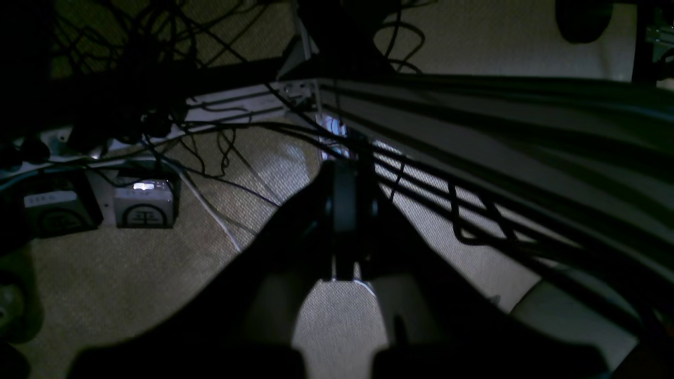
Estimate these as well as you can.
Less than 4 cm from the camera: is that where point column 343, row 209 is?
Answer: Nope
